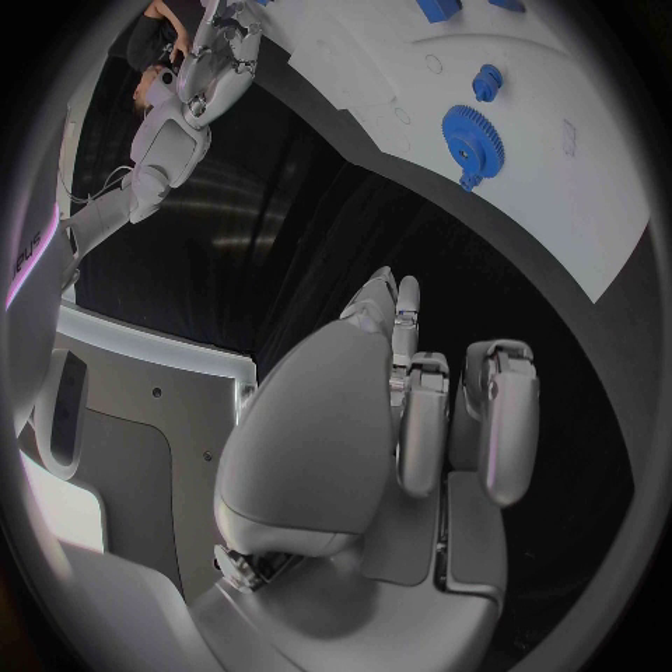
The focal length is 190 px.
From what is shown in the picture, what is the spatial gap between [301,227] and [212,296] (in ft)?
2.31

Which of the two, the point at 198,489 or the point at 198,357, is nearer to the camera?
the point at 198,489

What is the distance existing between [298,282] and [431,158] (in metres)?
0.92

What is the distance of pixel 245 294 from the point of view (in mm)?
1210

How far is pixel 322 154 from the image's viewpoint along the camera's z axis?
2.523ft

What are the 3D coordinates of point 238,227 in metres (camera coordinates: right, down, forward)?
(-0.540, -0.474, 0.896)

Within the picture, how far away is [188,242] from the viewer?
2.719 ft

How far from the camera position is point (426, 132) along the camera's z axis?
0.16 m

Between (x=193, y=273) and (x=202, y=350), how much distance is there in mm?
575

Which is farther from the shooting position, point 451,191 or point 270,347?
point 270,347

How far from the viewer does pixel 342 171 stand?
83.8 centimetres

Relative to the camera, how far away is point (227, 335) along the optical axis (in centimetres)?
140.4

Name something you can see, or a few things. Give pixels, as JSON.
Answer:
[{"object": "gear", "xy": [469, 136]}]

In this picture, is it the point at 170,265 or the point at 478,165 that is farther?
the point at 170,265

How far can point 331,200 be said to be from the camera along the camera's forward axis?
2.911ft

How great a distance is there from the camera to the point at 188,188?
64.6cm

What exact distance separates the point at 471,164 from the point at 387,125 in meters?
0.16

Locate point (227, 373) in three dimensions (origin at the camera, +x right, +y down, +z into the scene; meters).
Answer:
(-0.886, 0.228, 1.377)
